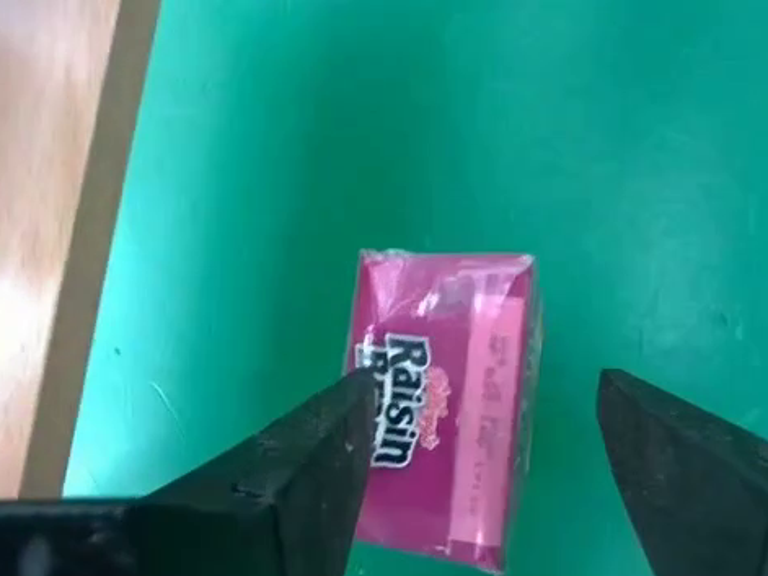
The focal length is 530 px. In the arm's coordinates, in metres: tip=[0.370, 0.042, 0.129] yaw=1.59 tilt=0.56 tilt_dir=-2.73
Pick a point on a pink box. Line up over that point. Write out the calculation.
Pink box: at (447, 405)
Going straight down, the gripper lands at: (494, 390)
Gap right in the picture ~ -0.011 m
Gap up in the picture ~ -0.004 m
Picture right, in the arm's axes = (cos(yaw), sin(yaw)) = (cos(1.59), sin(1.59)) = (-0.019, 1.000)
Picture up, in the arm's axes = (-sin(yaw), cos(yaw)) = (-1.000, -0.019)
Move = gap right * picture right + gap up * picture up = -0.011 * (-0.019, 1.000) + (-0.004) * (-1.000, -0.019) = (0.004, -0.011) m
New position = tip + move = (0.370, 0.042) + (0.004, -0.011) = (0.374, 0.031) m
Distance to move = sqrt(0.004**2 + (-0.011)**2) = 0.012 m
Lined up before the move (within 0.02 m)? 0.012 < 0.02, so yes
